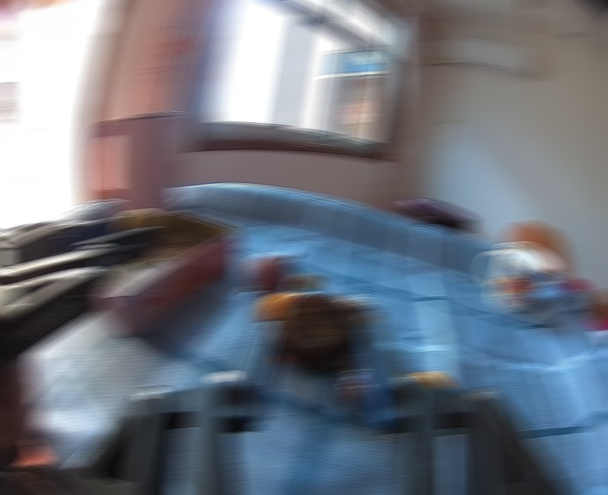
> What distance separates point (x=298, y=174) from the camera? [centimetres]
163.1 cm.
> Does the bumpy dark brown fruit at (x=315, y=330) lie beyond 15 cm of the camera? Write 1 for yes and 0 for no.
0
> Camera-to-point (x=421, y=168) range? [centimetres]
231.4 cm.
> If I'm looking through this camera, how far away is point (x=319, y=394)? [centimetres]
17.6 cm.
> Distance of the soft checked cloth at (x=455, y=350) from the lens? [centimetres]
21.9 cm.
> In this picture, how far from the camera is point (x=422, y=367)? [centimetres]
20.8 cm.
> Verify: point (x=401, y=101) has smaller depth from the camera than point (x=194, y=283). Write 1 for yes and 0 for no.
0
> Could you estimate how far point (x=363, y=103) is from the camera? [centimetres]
194.1 cm.
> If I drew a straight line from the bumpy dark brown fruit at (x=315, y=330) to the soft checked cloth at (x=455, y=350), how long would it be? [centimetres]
20.9 cm.
